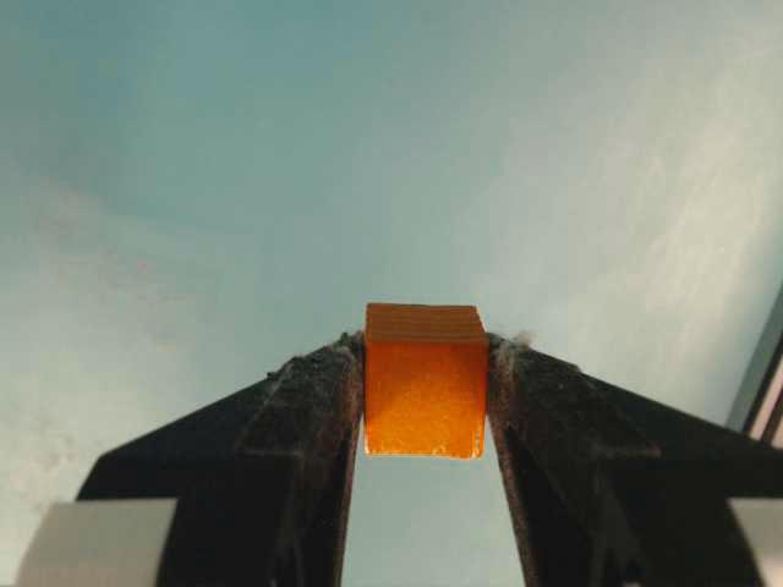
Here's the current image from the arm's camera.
Operator: Judging by the image, how wide do you think the orange block at (425, 391) is?
Robot: 2.2 cm
